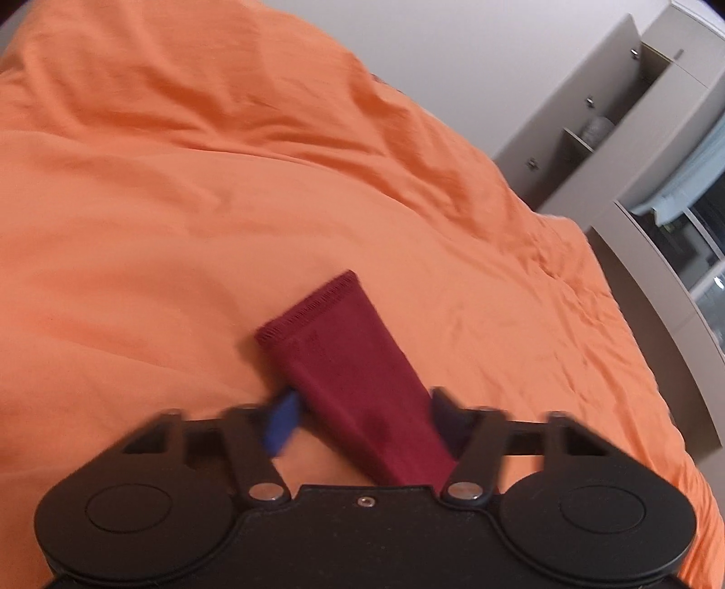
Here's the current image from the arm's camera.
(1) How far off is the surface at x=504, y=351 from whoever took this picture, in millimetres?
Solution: The camera is 411 mm from the surface at x=504, y=351.
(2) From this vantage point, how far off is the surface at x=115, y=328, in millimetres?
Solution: Estimated at 120 mm.
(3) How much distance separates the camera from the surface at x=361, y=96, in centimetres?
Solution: The depth is 33.8 cm.
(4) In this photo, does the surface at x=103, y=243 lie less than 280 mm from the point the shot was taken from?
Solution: Yes.
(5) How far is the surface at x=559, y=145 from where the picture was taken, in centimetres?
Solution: Roughly 160.8 cm.
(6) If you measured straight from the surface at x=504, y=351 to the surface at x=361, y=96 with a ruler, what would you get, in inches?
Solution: Estimated: 14.2 in.
